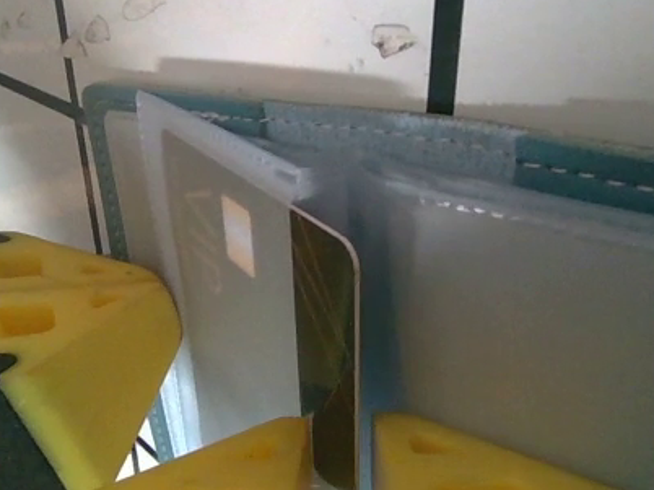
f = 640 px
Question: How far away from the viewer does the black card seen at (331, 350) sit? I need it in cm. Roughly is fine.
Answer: 9 centimeters

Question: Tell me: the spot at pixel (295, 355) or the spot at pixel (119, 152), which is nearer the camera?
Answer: The spot at pixel (295, 355)

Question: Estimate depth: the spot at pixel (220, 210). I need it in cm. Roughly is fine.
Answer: 10 centimeters

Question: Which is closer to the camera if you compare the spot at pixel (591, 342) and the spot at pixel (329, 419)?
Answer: The spot at pixel (591, 342)

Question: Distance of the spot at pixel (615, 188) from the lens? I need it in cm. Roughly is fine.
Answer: 6 centimeters

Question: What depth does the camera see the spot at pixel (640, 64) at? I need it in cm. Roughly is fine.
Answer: 6 centimeters

